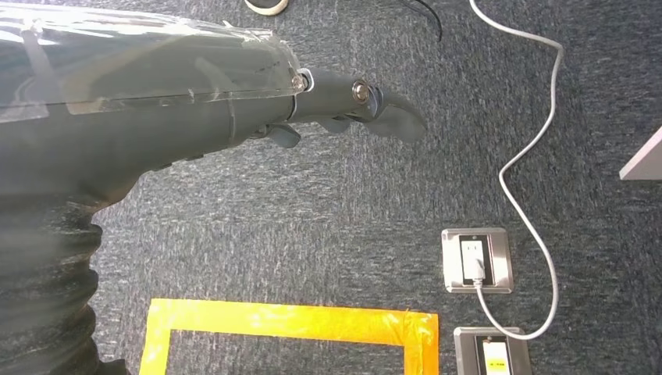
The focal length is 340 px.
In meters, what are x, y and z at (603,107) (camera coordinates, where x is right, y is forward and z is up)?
(0.519, 0.636, 0.148)

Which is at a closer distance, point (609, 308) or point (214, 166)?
point (609, 308)

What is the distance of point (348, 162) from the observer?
27.83 inches

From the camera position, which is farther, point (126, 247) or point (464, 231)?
point (126, 247)

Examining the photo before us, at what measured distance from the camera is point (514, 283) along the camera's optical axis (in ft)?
1.905

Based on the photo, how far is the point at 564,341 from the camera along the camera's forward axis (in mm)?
543

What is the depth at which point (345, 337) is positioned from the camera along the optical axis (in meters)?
0.614

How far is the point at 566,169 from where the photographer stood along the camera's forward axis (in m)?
0.617

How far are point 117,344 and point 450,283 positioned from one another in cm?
69.0

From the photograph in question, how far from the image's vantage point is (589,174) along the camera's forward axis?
60.7 cm

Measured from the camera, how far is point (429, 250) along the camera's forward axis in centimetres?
62.5

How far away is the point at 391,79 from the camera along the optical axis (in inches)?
29.20

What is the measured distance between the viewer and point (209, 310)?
2.237 feet

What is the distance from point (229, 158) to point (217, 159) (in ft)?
0.102

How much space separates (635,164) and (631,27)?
34.6 cm

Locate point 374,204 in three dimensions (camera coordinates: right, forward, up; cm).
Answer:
(8.5, 67.1, -3.9)

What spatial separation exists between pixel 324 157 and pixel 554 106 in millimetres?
463

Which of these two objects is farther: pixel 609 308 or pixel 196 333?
pixel 196 333

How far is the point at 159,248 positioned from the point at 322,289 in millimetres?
382

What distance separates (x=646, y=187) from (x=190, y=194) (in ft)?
2.928

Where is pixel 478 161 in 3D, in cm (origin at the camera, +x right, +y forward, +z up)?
(28.7, 65.3, 4.5)
